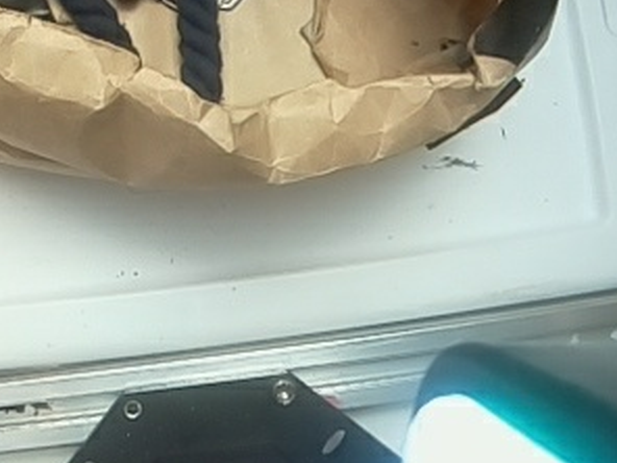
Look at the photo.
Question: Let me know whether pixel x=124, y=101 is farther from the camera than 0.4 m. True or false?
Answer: false

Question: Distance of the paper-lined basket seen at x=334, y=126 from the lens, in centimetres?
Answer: 20.2 cm

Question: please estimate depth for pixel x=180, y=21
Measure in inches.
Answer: 10.9 in

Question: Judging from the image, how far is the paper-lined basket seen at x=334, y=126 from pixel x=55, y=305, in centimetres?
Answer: 14.7 cm

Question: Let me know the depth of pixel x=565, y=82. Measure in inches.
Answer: 12.8 in

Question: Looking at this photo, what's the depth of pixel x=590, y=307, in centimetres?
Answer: 32.7 cm

